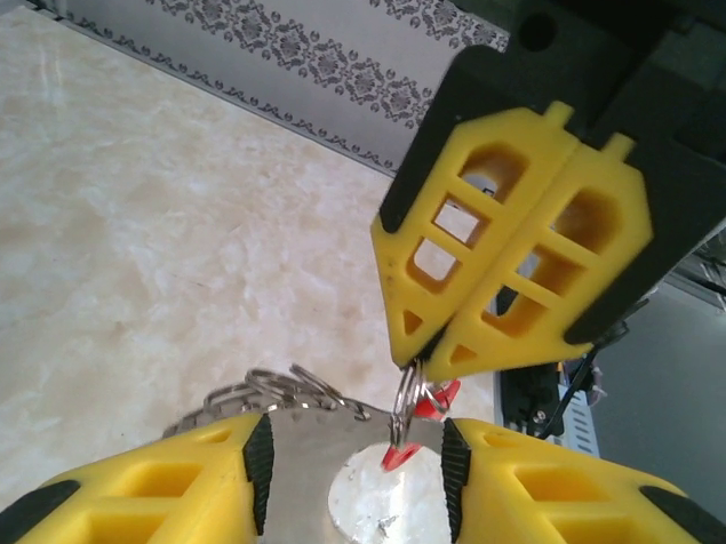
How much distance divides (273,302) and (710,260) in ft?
2.997

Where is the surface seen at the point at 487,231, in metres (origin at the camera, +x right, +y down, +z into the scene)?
(0.024, -0.008, 0.087)

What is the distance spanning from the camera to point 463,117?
80 mm

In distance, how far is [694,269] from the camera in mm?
861

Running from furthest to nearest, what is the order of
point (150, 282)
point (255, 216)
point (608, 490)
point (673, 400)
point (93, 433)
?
point (673, 400)
point (255, 216)
point (150, 282)
point (93, 433)
point (608, 490)

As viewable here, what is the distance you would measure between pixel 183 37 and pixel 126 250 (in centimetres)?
42.1

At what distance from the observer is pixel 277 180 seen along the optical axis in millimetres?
561

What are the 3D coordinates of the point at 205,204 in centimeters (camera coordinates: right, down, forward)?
(-17.2, -7.4, 48.8)

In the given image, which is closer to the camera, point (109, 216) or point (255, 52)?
point (109, 216)

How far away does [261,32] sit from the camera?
2.107 feet

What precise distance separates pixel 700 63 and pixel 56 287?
0.427 meters

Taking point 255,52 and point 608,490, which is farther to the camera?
point 255,52

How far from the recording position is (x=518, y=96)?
0.250 ft

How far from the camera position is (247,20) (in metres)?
0.635

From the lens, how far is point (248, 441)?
0.077 metres

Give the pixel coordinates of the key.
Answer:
[397,457]

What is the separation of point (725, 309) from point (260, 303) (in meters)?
0.852

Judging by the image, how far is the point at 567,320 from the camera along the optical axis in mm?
88
